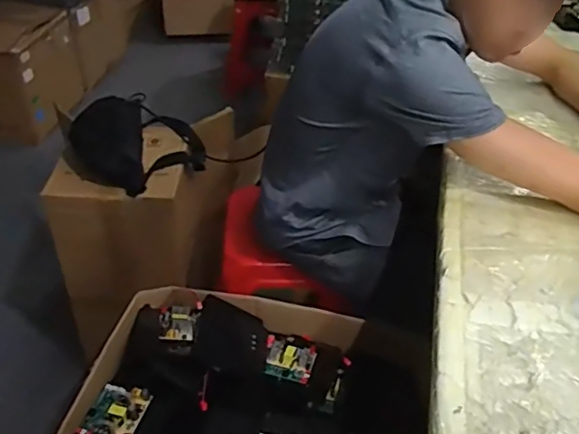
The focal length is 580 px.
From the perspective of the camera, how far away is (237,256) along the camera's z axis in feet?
3.946

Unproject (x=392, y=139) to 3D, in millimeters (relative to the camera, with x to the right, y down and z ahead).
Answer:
(180, -135, 1007)

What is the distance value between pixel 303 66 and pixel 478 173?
340 millimetres

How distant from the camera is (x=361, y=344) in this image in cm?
110.4

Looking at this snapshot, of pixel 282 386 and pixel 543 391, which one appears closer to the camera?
pixel 543 391

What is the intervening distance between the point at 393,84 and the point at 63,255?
30.19 inches

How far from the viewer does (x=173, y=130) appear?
51.51 inches

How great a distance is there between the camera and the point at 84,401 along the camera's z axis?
97.5 cm

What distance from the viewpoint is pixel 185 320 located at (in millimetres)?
1079

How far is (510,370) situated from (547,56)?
65.1 cm

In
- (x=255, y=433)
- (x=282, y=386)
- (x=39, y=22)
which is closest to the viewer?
(x=255, y=433)

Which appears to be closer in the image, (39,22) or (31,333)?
(31,333)

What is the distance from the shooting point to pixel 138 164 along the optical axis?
3.645 ft

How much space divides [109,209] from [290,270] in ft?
1.278

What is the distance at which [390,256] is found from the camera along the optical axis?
1.114 metres

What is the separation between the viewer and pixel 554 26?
1.305 meters

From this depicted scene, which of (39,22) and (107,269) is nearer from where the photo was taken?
(107,269)

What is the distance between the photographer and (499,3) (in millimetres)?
766

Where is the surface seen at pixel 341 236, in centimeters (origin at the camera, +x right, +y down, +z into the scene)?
(9.7, 3.7, 106.7)

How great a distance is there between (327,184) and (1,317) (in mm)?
1151

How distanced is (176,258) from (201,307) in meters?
0.203

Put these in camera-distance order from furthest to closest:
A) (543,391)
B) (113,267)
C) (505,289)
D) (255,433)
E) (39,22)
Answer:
(39,22) > (113,267) > (255,433) > (505,289) > (543,391)

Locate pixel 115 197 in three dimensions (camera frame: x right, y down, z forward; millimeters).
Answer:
(-335, -38, 1108)
